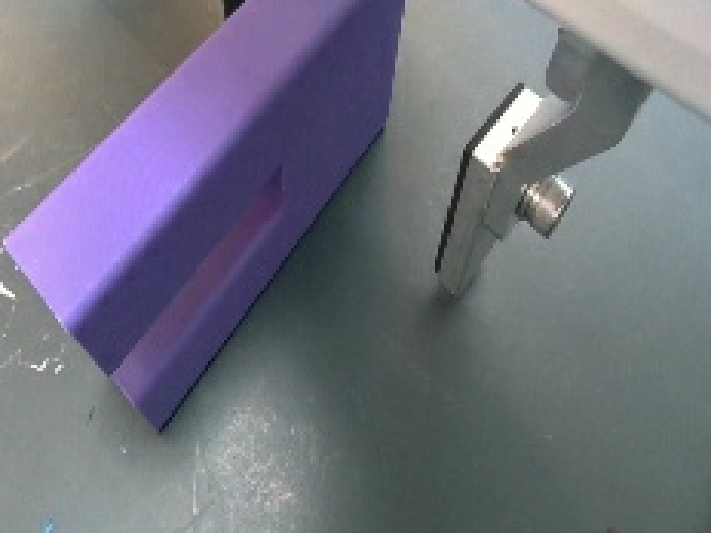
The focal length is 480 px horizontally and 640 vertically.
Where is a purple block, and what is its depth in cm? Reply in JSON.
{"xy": [151, 252], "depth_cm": 8.5}
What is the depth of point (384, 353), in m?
0.129
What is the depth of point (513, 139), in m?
0.105
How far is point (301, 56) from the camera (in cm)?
10.0
